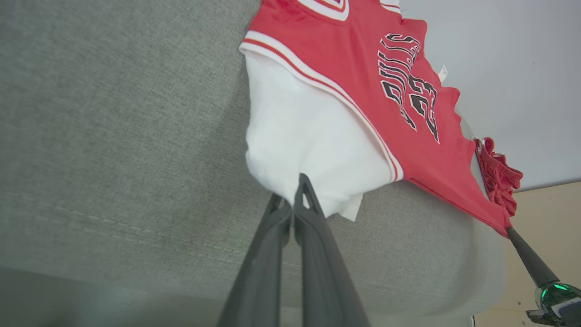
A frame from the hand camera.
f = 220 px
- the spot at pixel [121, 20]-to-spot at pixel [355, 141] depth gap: 58 millimetres
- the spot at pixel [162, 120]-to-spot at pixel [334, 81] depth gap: 55 millimetres
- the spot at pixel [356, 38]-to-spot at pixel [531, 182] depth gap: 852 millimetres
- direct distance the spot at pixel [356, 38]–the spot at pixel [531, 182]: 1457 millimetres
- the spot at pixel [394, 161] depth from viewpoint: 176 millimetres
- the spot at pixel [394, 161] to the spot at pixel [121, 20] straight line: 192 millimetres
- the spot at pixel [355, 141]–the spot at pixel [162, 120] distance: 122 millimetres
